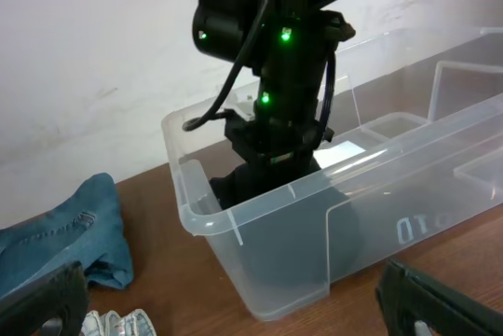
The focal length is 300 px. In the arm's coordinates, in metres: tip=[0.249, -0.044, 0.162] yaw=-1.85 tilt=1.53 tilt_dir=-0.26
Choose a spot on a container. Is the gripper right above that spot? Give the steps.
Container: at (424, 160)
Going straight down, the gripper lands: below the image
Offset right in the image ≈ 0.139 m
Offset up in the image ≈ 0.155 m
Image right, in the arm's axes = (cos(yaw), sin(yaw)) = (cos(-1.85), sin(-1.85)) = (-0.276, -0.961)
Image up, in the arm's axes = (-sin(yaw), cos(yaw)) = (0.961, -0.276)
Move = offset right · image right + offset up · image up = 0.139 · (-0.276, -0.961) + 0.155 · (0.961, -0.276) = (0.111, -0.176) m
Goal = tip + move = (0.249, -0.044) + (0.111, -0.176) = (0.360, -0.220) m
Distance to move = √(0.111² + (-0.176)²) = 0.208 m
Lined up (within 0.02 m)? 0.208 ≥ 0.02, so no
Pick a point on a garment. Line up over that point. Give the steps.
Garment: at (34, 257)
Going straight down, the gripper lands: below the image
Offset right in the image ≈ -0.322 m
Offset up in the image ≈ 0.226 m
Image right, in the arm's axes = (cos(yaw), sin(yaw)) = (cos(-1.85), sin(-1.85)) = (-0.276, -0.961)
Image up, in the arm's axes = (-sin(yaw), cos(yaw)) = (0.961, -0.276)
Move = offset right · image right + offset up · image up = -0.322 · (-0.276, -0.961) + 0.226 · (0.961, -0.276) = (0.306, 0.247) m
Goal = tip + move = (0.249, -0.044) + (0.306, 0.247) = (0.555, 0.203) m
Distance to move = √(0.306² + 0.247²) = 0.393 m
Lined up to begin with (within 0.02 m)? 0.393 ≥ 0.02, so no
